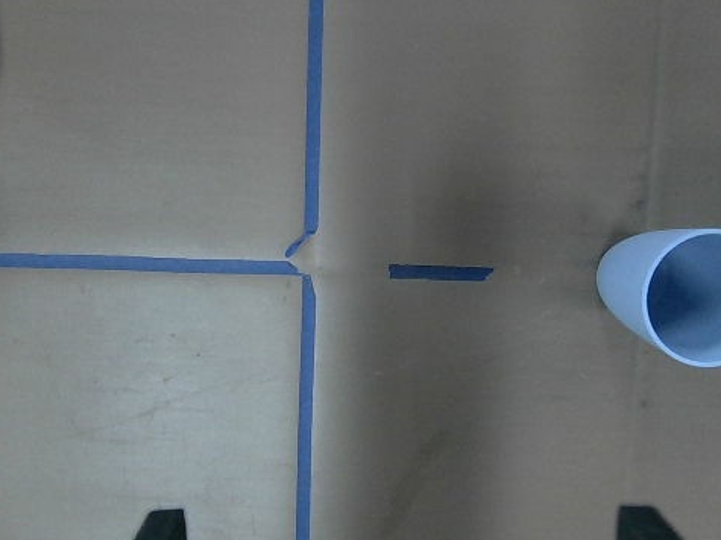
Camera-to-point at 659,197 range in cm?
Answer:
Around 49.7 centimeters
How far into the scene is the point at 330,360, counting from the camera in cm?
Answer:
Around 50.5 centimeters
From where this photo was taken, how far away is the point at 34,449 in cm?
Answer:
Around 50.8 centimeters
Find the distance between the point at 677,197 and the camera. (Unit: cm)
Answer:
Around 49.7 centimeters
